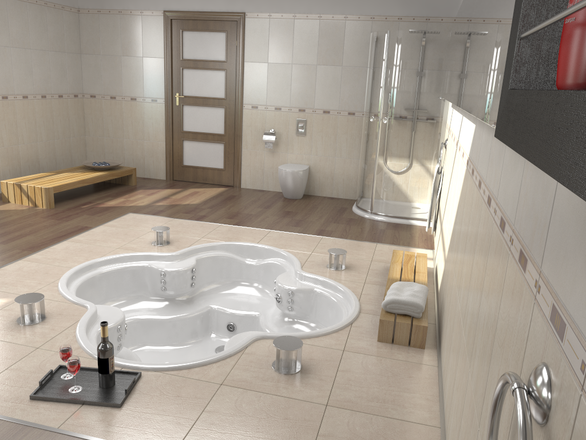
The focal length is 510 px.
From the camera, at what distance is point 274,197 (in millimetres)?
6154

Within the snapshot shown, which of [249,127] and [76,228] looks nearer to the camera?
[76,228]

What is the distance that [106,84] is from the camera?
6.73 m

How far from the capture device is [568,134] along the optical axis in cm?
38

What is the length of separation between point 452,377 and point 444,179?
2.51 m

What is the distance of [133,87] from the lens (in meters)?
6.65

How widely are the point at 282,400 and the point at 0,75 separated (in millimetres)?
5064

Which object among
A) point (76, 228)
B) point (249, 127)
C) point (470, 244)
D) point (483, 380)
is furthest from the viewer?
point (249, 127)

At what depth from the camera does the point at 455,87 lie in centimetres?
276

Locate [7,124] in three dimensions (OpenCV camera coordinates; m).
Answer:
(-3.18, -1.07, 5.66)

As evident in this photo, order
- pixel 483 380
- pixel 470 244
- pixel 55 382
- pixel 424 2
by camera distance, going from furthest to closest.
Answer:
pixel 424 2, pixel 55 382, pixel 470 244, pixel 483 380

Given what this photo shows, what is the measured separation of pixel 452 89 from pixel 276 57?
3.44 m

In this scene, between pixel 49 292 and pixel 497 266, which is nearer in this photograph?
pixel 497 266

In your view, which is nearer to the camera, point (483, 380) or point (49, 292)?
point (483, 380)

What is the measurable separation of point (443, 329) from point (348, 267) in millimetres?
1296

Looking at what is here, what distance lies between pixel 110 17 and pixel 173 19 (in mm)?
864

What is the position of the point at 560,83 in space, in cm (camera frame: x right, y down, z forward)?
(28, -14, 54)

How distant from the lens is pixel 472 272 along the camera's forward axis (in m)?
1.86

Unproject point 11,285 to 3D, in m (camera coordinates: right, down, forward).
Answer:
(-1.84, 0.42, 3.32)

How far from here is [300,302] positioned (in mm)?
3658

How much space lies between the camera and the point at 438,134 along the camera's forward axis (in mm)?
5032

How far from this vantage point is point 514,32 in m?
0.69

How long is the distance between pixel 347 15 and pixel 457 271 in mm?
4273
